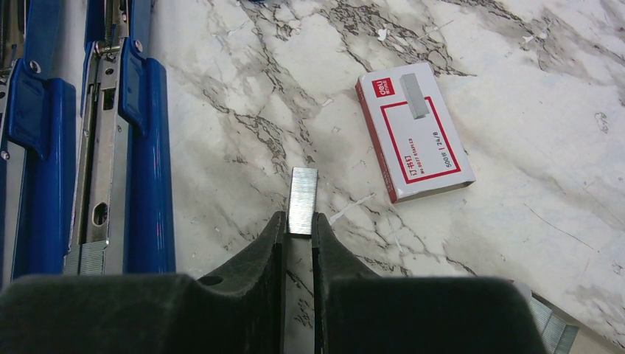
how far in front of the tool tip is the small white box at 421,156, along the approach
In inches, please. Approximately 1.0 in.
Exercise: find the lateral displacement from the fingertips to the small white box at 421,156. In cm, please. Something like 5.7 cm to the right.
